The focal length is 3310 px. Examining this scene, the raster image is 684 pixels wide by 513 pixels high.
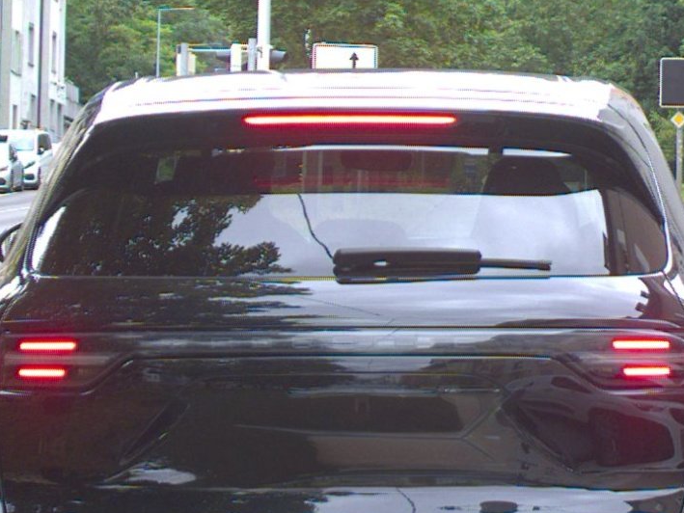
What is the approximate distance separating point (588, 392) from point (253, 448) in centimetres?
69

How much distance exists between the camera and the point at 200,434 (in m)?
6.65

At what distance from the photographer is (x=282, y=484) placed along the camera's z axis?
6.64m

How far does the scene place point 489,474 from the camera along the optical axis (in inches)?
256

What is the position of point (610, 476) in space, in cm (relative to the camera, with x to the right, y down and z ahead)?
(53, 43, 654)

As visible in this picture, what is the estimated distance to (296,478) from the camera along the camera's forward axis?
659cm

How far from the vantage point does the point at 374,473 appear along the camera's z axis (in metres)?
6.64

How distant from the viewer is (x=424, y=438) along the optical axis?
21.7 feet

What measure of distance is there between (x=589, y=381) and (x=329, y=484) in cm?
56

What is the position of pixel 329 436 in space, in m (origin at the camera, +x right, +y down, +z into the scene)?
(-0.03, 0.36, 6.61)

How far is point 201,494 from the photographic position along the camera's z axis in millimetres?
6552

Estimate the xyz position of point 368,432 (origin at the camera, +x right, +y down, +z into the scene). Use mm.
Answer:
(52, 350, 6623)

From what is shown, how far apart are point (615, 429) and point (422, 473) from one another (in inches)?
16.0

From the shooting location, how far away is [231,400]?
21.9 feet

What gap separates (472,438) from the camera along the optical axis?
661cm
